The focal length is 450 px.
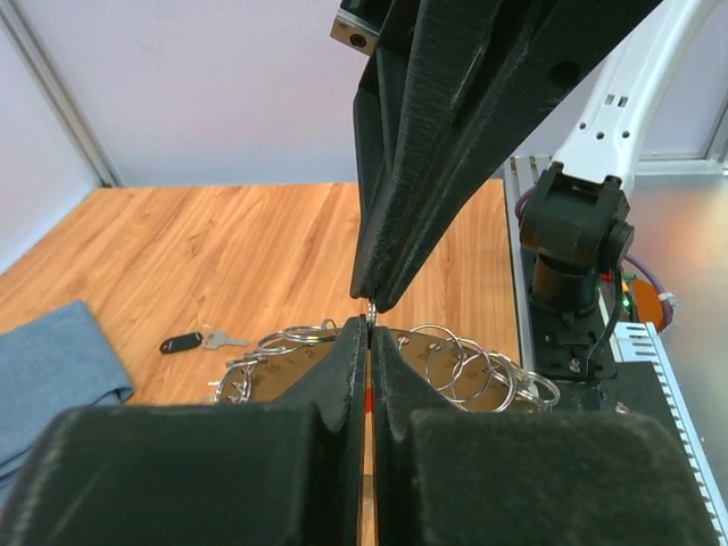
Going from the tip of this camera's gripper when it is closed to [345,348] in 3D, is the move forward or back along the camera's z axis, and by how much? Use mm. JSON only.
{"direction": "back", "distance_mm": 36}

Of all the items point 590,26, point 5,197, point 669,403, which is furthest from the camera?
point 5,197

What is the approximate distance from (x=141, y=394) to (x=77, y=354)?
0.093m

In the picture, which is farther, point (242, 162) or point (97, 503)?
point (242, 162)

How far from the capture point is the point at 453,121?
0.112 metres

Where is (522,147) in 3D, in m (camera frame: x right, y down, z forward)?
(0.236, -0.202, 0.689)

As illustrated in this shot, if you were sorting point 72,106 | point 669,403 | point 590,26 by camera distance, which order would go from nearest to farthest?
point 590,26 → point 669,403 → point 72,106

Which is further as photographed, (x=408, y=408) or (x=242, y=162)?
(x=242, y=162)

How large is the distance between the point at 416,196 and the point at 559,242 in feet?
0.956

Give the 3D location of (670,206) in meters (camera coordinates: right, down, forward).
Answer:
(0.391, -0.092, 0.573)

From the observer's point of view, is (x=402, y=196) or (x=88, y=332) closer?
(x=402, y=196)

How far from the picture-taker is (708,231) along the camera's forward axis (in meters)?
0.530

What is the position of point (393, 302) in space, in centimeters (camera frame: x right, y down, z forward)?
(0.7, 0.8, 13.5)

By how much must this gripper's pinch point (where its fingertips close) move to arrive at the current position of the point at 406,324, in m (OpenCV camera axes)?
(0.039, 0.032, 0.326)

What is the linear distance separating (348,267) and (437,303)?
125 millimetres

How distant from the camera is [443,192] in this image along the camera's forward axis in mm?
118

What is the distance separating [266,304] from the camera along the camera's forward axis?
523mm

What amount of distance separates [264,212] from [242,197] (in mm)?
66

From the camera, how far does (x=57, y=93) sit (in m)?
0.720

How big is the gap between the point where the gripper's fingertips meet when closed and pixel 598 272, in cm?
31.0

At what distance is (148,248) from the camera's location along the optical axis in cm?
63.7

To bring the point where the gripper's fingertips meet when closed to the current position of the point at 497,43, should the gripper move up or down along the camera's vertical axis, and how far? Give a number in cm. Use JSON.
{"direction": "up", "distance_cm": 7.4}

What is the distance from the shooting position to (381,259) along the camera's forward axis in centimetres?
12.7

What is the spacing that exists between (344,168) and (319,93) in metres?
0.130

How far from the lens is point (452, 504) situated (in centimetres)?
3.0

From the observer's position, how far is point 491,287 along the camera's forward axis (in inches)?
19.72

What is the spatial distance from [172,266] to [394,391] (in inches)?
22.87
